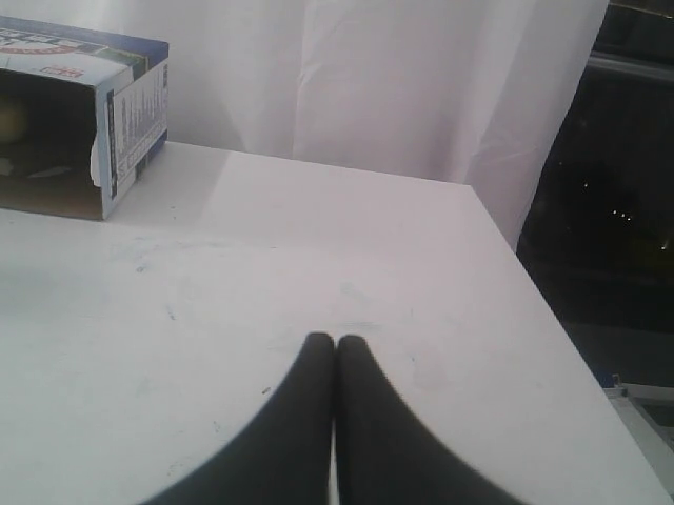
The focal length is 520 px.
The box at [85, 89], left of the hand or right of it?
Answer: Left
In the wrist camera image, does the gripper need to move up or down to point straight at the box?
Answer: Up
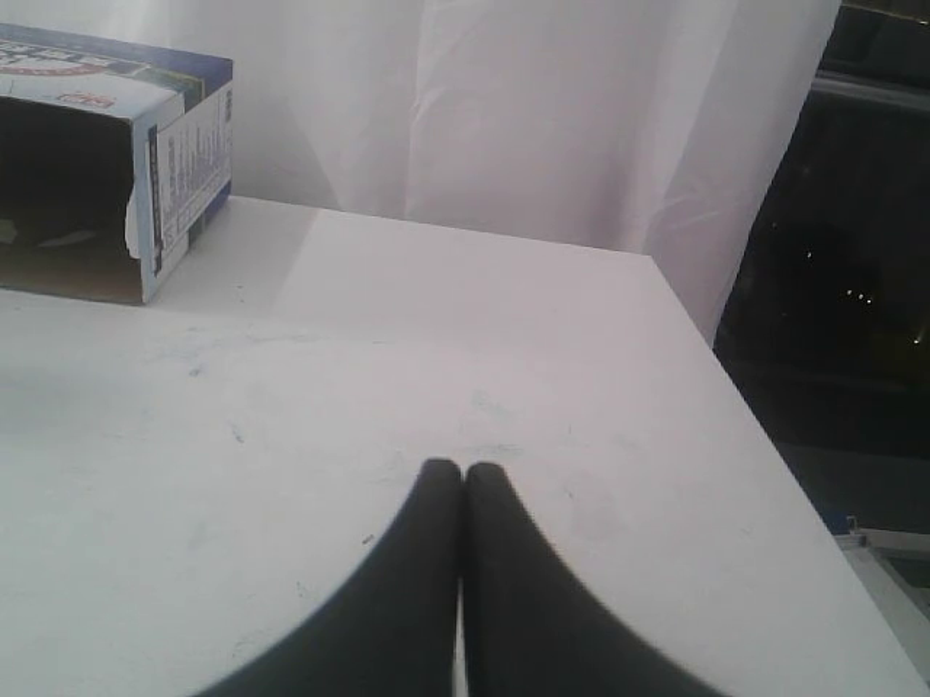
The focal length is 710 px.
The box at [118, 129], left of the hand or right of it?
Answer: Left
In the wrist camera image, does the gripper need to move up or down to point straight at the box?
Answer: Up
